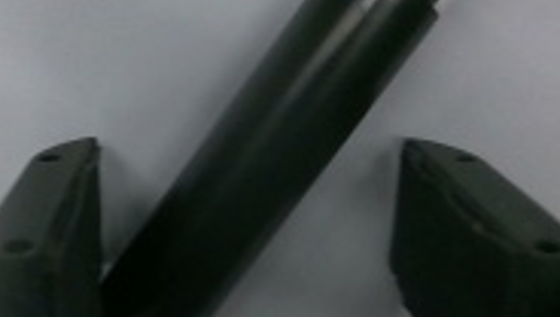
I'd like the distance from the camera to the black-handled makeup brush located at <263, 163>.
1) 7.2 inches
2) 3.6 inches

2) 3.6 inches

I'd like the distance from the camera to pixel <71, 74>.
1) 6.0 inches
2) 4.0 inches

2) 4.0 inches

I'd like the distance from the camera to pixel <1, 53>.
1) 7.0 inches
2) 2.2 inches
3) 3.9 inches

3) 3.9 inches

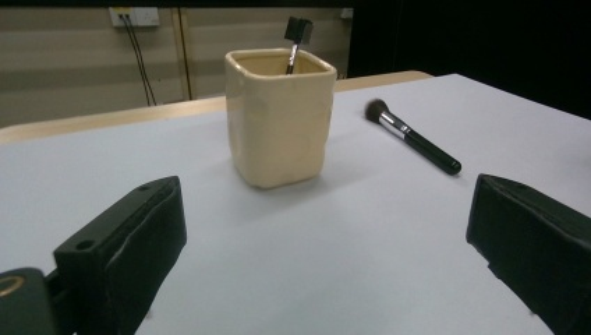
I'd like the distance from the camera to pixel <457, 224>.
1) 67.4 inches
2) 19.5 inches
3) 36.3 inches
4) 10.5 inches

4) 10.5 inches

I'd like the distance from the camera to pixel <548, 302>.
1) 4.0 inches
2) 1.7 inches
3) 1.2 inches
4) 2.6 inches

4) 2.6 inches

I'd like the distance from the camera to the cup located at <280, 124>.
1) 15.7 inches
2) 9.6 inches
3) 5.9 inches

2) 9.6 inches

